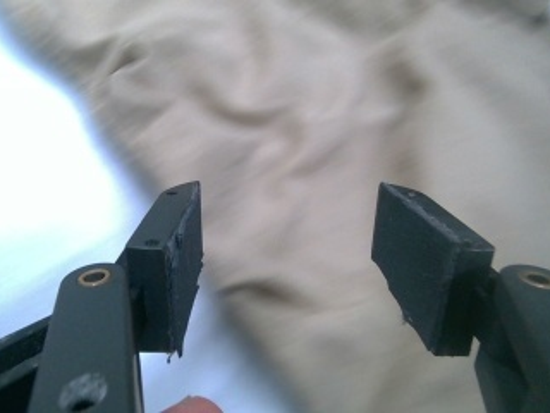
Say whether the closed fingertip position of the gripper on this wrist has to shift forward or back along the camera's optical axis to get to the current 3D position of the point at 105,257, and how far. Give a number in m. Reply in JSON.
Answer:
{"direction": "forward", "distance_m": 0.026}

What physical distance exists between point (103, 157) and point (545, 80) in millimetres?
319

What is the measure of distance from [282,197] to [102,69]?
0.12m

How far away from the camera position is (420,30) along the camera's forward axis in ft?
0.98

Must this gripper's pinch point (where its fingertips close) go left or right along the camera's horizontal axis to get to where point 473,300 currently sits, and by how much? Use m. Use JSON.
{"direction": "right", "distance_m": 0.036}

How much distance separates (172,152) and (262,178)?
1.76 inches

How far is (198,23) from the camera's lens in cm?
25.1

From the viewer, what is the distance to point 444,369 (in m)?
0.14

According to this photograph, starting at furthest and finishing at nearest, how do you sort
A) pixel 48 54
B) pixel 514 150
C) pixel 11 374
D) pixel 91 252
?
pixel 514 150 → pixel 48 54 → pixel 91 252 → pixel 11 374

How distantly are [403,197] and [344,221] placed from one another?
0.08 meters

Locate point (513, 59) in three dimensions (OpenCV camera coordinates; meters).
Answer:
(0.185, -0.115, 0.301)

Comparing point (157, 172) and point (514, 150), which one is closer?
point (157, 172)

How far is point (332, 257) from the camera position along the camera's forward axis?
0.16 m

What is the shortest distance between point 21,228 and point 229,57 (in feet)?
0.52

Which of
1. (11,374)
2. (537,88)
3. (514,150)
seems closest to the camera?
(11,374)

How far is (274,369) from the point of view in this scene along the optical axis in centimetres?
13.0

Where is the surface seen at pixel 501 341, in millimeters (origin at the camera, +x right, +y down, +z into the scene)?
(39, 24, 68)

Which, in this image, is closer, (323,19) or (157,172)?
(157,172)

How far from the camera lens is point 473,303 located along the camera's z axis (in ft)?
0.25

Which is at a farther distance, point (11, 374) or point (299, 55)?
point (299, 55)

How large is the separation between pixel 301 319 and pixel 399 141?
12.6cm

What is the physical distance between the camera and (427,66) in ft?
0.89

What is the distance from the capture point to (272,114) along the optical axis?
0.21 meters

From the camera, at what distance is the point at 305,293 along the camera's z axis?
0.15m

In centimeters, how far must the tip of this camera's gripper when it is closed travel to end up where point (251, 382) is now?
6.0

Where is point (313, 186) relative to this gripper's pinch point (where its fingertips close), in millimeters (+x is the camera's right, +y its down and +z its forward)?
(16, -12, 74)

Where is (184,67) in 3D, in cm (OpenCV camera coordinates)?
(-5.4, -8.2, 21.8)
